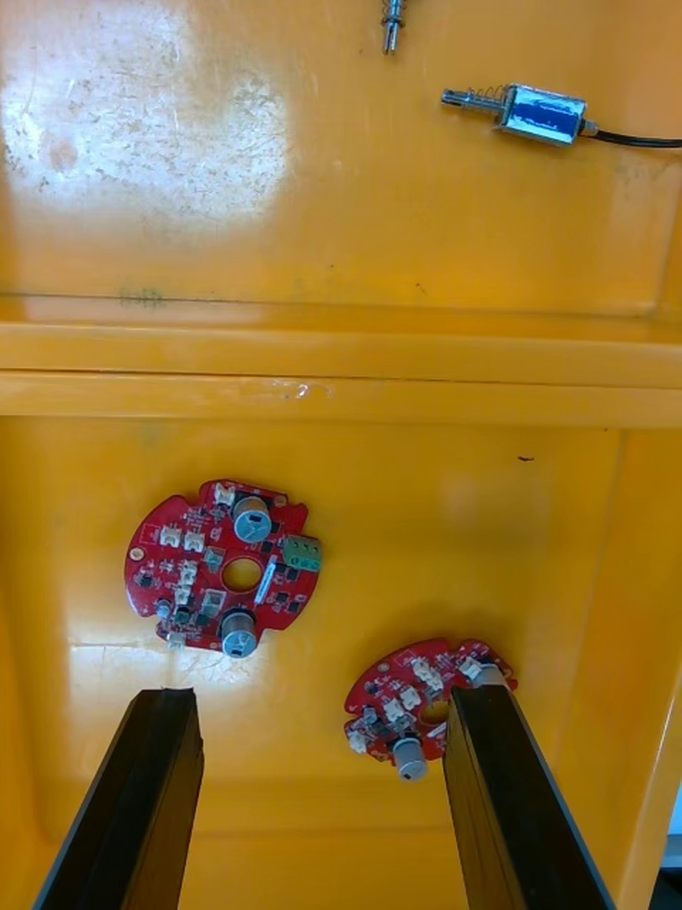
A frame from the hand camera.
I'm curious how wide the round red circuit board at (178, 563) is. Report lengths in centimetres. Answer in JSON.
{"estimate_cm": 9.1}
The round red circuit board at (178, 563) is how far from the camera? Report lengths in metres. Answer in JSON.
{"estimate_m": 0.260}
